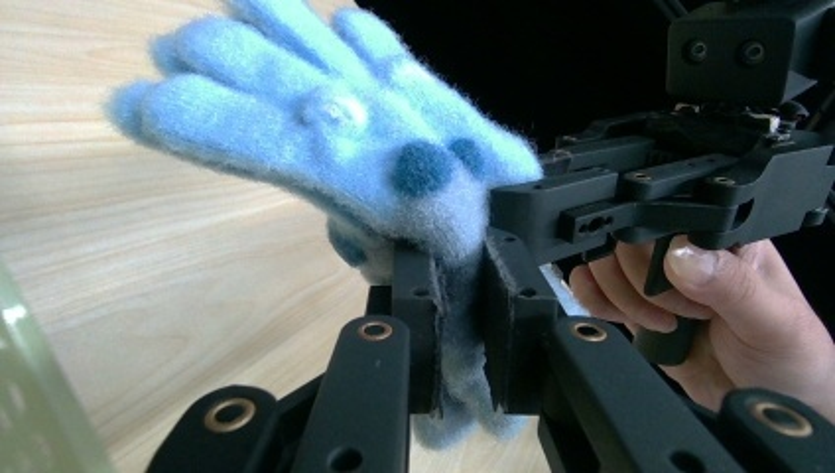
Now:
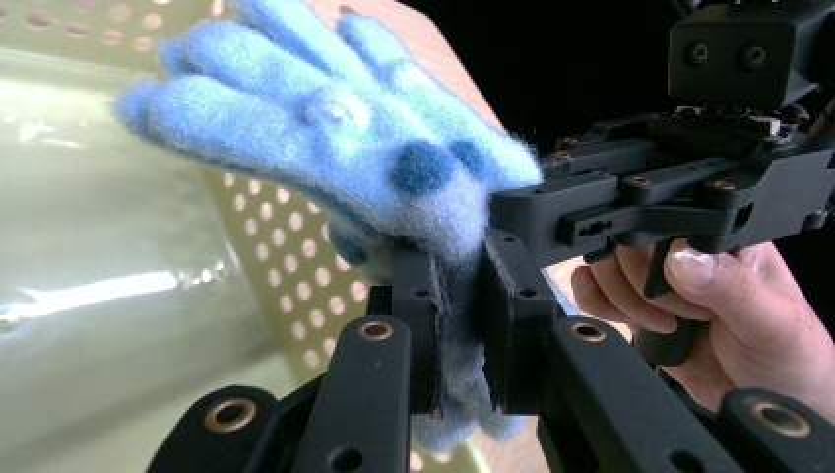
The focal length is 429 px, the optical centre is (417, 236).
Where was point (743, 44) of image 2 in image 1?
moved
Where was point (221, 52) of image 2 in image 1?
moved
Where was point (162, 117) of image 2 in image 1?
moved
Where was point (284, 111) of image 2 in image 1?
moved
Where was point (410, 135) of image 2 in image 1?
moved
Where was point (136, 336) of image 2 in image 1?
out of view
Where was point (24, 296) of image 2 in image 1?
out of view
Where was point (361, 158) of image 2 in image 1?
moved
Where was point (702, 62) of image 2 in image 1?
moved
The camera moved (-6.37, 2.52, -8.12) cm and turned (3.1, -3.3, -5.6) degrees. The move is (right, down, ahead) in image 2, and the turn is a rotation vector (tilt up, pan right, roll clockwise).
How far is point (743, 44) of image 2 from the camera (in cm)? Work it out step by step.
Match in image 1: it moved, so can't triangulate
Estimated depth ≈ 15.2 cm
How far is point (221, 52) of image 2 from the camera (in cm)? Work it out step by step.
Match in image 1: it moved, so can't triangulate
Estimated depth ≈ 9.0 cm
